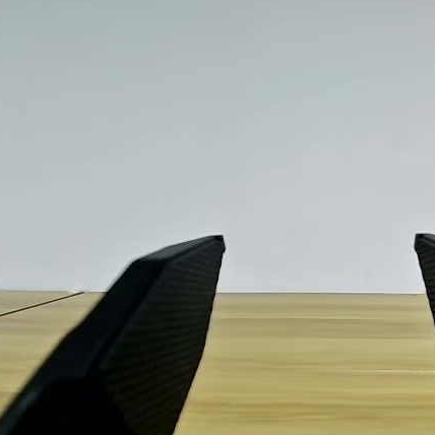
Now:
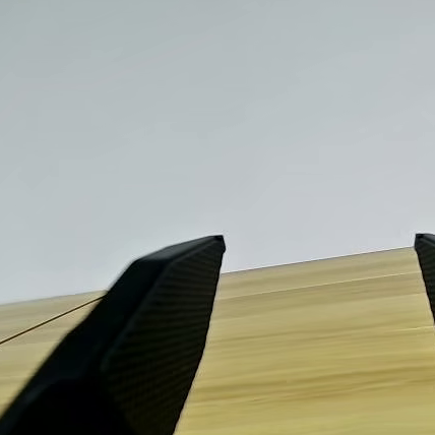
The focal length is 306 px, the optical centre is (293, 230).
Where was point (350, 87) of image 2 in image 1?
[342, 144]
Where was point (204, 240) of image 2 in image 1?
on the gripper
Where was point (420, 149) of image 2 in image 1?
[395, 206]
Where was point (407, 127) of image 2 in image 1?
[386, 185]
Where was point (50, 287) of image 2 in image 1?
[36, 273]
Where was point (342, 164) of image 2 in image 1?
[326, 206]
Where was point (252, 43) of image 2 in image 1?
[266, 92]
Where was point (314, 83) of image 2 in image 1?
[313, 135]
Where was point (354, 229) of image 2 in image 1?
[329, 265]
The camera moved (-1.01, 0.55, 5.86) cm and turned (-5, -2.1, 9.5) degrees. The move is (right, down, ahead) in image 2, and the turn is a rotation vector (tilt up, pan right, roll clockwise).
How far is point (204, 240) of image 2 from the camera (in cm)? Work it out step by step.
Match in image 1: it moves with the camera, so can't triangulate
Estimated depth ≈ 9.2 cm
